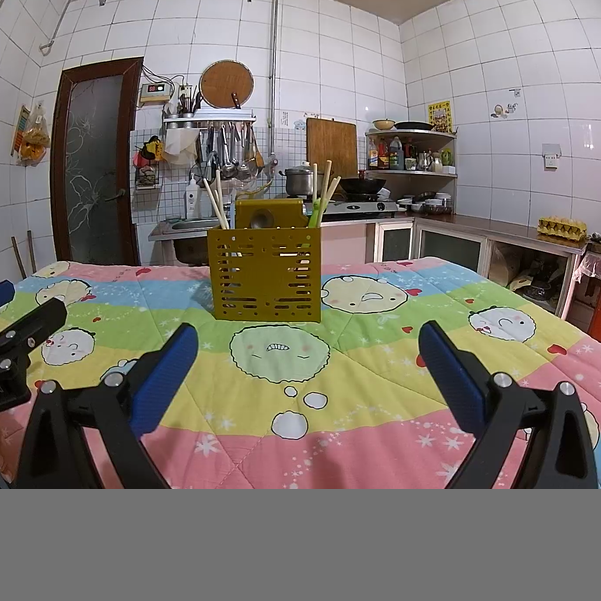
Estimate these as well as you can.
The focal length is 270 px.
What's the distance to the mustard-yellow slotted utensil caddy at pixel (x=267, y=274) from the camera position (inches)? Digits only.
13.9

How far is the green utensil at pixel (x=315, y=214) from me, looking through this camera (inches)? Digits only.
15.1

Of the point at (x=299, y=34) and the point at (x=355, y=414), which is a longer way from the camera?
point at (x=299, y=34)

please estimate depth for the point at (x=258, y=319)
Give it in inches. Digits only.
14.3

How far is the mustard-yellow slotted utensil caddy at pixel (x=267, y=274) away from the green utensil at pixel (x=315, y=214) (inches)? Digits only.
4.3

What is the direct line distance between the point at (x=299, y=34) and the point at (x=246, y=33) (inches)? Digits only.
17.1

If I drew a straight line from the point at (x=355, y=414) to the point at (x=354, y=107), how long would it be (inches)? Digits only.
86.8

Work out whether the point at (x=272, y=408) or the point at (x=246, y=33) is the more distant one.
point at (x=246, y=33)

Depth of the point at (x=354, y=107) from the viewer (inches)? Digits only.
77.3

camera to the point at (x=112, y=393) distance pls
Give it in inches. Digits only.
2.2

